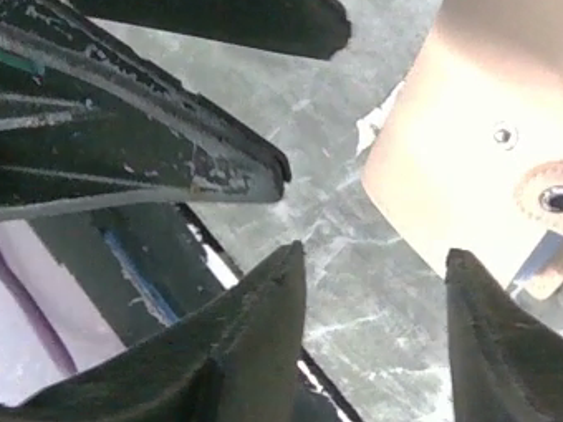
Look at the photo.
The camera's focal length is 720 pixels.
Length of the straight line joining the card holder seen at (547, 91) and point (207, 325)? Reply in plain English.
Approximately 0.120 metres.
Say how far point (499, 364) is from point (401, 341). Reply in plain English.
Best guess: 0.216 metres.
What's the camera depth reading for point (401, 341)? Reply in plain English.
It's about 0.293 metres away.
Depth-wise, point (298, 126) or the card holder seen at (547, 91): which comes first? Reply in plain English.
The card holder seen at (547, 91) is closer.
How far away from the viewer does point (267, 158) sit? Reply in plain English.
0.142 metres from the camera.
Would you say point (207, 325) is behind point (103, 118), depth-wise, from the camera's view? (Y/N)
N
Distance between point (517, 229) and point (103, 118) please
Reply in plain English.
~0.116 metres
